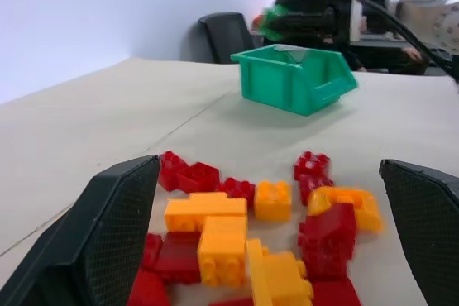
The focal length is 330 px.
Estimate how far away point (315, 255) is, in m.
0.22
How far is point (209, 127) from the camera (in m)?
0.48
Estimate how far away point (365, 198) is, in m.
0.27
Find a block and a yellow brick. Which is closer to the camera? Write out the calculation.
Block: at (184, 215), depth ≈ 24.7 cm
Yellow brick: at (273, 203), depth ≈ 27.8 cm
Depths: 24.7 < 27.8
Closer: block
